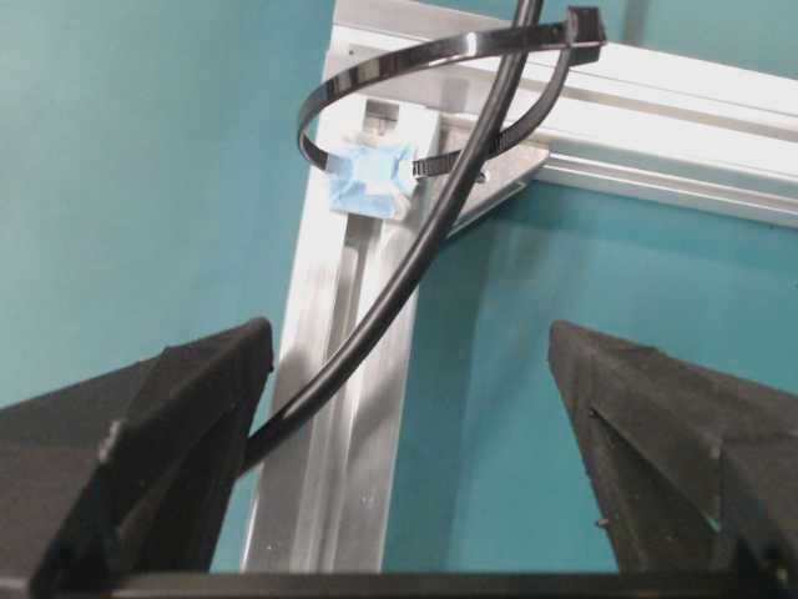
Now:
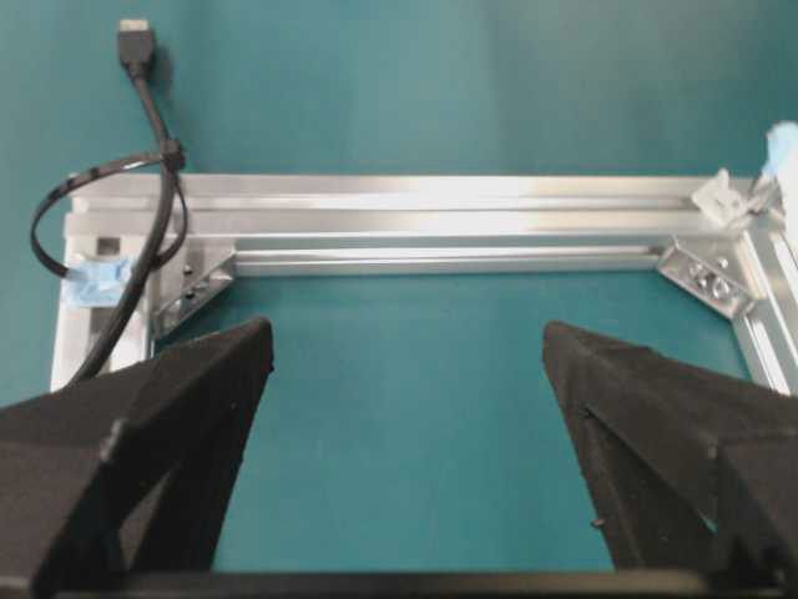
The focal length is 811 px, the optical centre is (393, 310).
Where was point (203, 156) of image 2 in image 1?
out of view
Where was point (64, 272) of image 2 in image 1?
[323, 160]
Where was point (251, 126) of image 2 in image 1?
out of view
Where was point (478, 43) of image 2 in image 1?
out of view
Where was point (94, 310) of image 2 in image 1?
[353, 217]
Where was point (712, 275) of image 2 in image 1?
out of view
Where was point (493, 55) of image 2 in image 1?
out of view
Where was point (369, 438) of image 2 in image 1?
hidden
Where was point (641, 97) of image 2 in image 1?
out of view
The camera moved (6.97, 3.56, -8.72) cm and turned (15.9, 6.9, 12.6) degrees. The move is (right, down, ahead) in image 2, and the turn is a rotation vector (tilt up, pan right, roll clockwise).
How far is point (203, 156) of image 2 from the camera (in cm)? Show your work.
Match in image 1: out of view, so can't triangulate
Depth: about 34.9 cm
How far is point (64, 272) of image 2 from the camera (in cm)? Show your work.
Match in image 1: (323, 160)
Lens distortion: small
Without the rotation = (323, 160) rotated by (-15.9, -6.9, -12.6) degrees = (218, 415)
Disparity in x = 218 - 64 = 154 px
Pixels from centre = 218 - 393 = -175 px
Depth = (focal length * move right - pixels from centre * move ahead) / disparity = (811 * 6.97 - (-175) * (-8.72)) / 154 = (5652.67 - 1526) / 154 = 4126.67 / 154 = 26.8 cm
